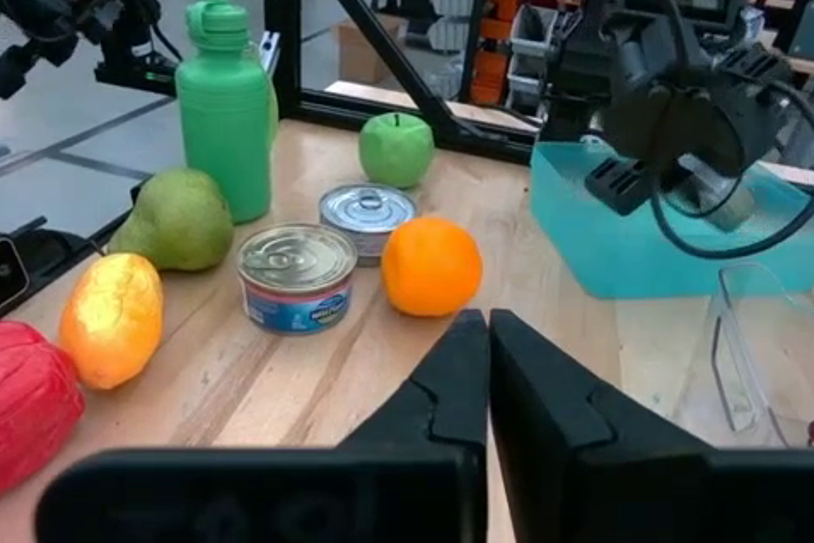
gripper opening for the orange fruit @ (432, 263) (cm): 7.3
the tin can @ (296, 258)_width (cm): 7.2
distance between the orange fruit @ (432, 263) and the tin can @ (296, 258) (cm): 9.8
